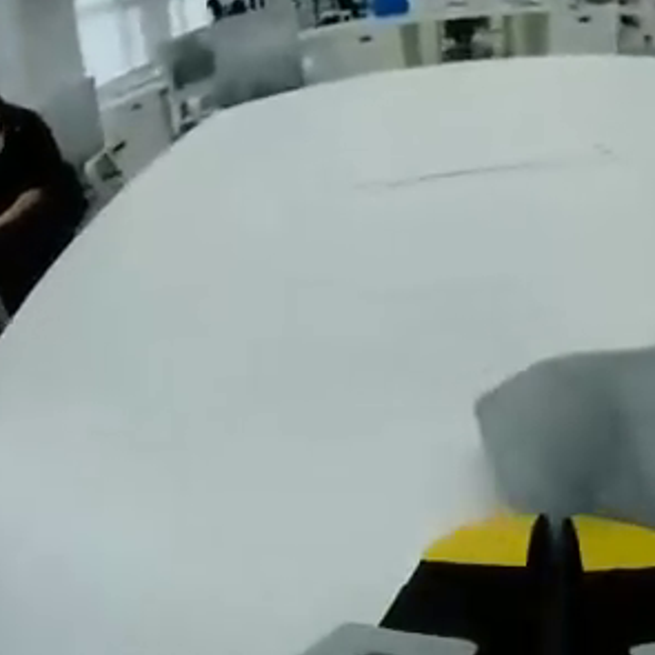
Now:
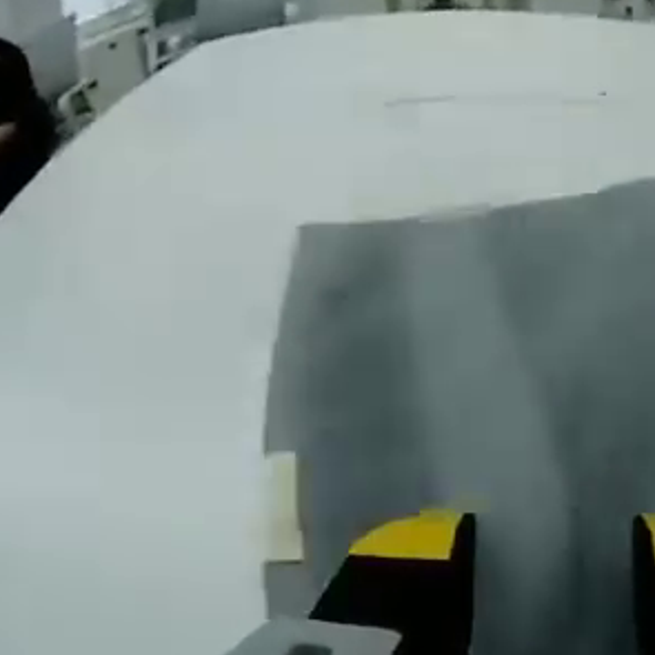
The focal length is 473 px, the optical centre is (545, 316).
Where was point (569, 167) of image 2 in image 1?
[568, 251]
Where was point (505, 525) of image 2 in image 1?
out of view
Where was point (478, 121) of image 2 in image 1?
[477, 199]
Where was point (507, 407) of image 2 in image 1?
hidden
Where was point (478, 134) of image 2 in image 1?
[476, 217]
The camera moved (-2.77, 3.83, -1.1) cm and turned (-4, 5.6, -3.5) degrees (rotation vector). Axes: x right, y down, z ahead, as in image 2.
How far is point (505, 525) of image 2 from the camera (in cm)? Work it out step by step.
In image 1: out of view, so can't triangulate
Depth by eye ≈ 13.6 cm
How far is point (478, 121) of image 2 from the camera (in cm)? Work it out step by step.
In image 1: (477, 199)
Lens distortion: too large to triangulate
Depth by eye ≈ 36.0 cm
